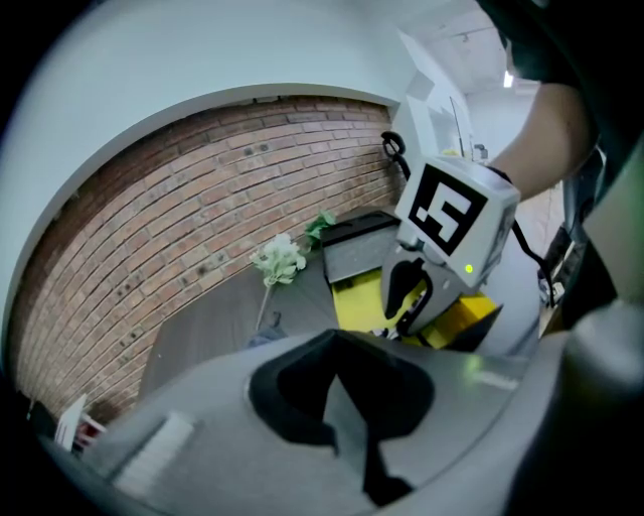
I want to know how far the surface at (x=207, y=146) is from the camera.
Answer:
approx. 428 millimetres
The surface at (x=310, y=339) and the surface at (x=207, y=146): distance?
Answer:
approx. 746 millimetres
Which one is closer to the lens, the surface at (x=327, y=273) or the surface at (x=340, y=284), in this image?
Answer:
the surface at (x=327, y=273)
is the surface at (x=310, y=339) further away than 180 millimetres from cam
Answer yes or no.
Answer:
no
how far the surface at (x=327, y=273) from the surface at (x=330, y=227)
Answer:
approx. 214 millimetres
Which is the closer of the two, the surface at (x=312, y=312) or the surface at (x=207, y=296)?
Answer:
the surface at (x=312, y=312)
